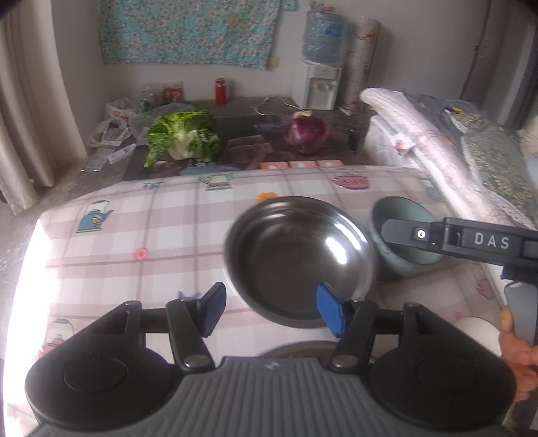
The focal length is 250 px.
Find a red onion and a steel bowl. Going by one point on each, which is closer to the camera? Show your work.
Red onion: at (307, 132), depth ≈ 49.5 cm
Steel bowl: at (286, 244), depth ≈ 31.6 cm
Comparison: 31.6 < 49.5
Closer to the camera: steel bowl
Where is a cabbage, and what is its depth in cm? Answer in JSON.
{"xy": [185, 134], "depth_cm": 45.7}
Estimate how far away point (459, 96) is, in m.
1.751
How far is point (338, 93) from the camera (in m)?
1.690
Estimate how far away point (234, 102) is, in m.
1.694
